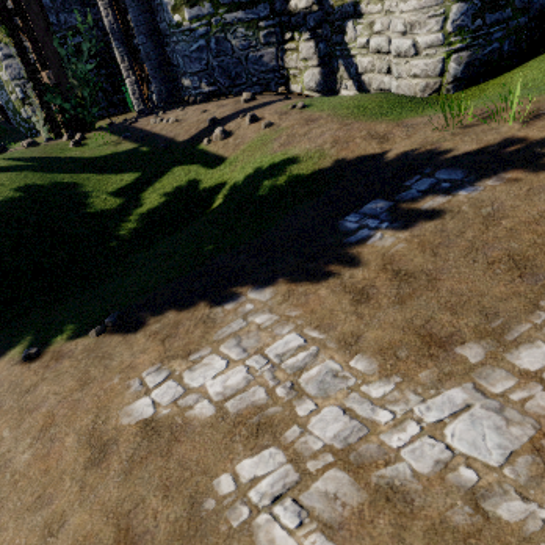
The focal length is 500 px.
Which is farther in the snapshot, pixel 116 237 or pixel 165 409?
pixel 116 237

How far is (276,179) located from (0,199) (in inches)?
220

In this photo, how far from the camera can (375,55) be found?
37.7 ft

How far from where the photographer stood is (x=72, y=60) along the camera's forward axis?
44.4 feet

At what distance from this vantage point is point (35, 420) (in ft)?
14.7

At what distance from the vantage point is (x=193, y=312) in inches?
215

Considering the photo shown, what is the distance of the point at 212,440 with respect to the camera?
3.76 metres

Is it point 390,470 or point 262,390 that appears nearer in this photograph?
point 390,470

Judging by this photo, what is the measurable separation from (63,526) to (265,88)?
13.2m

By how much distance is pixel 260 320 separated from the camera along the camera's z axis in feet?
16.4

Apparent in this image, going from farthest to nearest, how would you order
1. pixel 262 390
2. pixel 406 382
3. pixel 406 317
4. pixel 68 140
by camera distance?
pixel 68 140, pixel 406 317, pixel 262 390, pixel 406 382

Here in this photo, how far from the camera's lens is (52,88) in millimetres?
13511

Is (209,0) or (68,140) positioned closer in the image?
(68,140)

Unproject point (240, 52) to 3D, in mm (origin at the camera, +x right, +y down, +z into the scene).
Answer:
(-944, -5928, 14251)

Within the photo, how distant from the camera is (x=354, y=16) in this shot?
1172 centimetres

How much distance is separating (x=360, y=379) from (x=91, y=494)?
2.26 m

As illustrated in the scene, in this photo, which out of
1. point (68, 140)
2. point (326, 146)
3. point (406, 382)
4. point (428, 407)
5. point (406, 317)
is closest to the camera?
point (428, 407)

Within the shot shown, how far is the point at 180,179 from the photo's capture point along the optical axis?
973 cm

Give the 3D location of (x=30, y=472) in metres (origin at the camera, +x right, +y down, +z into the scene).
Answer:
(-2.05, 1.70, 3.95)

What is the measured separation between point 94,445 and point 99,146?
9.52 meters

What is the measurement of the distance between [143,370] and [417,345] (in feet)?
8.26

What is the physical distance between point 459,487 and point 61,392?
12.0 feet

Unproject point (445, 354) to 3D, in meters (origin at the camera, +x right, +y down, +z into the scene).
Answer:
(1.33, 0.66, 3.99)
